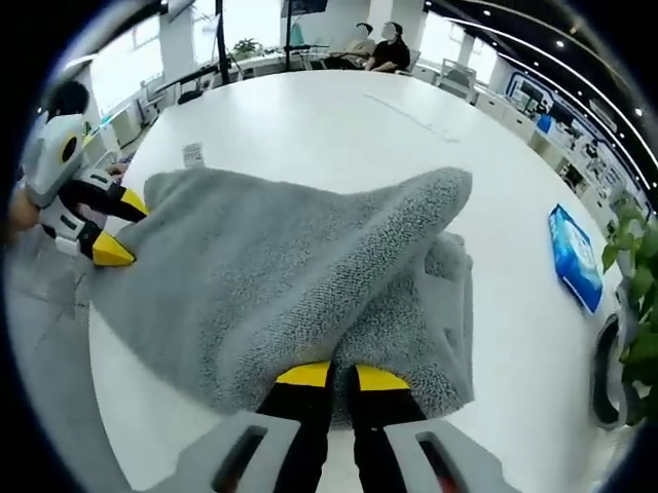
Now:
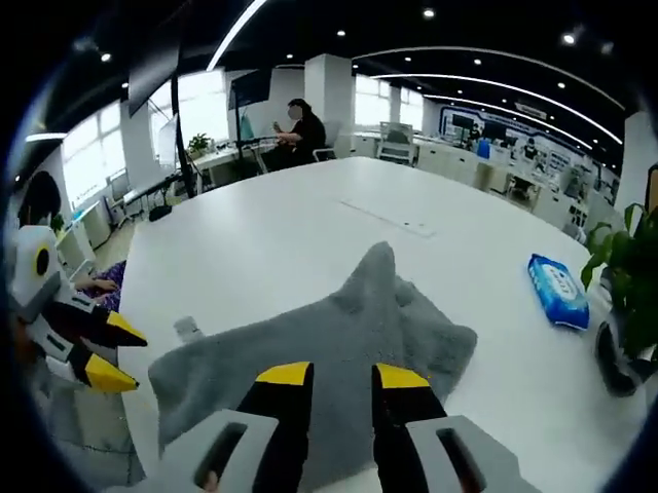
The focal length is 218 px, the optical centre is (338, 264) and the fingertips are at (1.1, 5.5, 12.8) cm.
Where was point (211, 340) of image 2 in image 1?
[208, 172]
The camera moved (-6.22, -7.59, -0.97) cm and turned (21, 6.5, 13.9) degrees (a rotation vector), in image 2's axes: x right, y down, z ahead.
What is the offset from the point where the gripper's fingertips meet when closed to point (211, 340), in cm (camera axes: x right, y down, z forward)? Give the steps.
Match in image 1: (208, 172)
Lens distortion: too large to triangulate
Depth ~ 20.7 cm
Right of the camera ~ -14.5 cm
Down from the camera ~ 8.7 cm
Offset = (right, down, depth) - fingertips = (-14.5, 8.7, 20.7) - (1.1, 5.5, 12.8) = (-15.6, 3.2, 7.9) cm
Would closing now pinch that exact spot? no
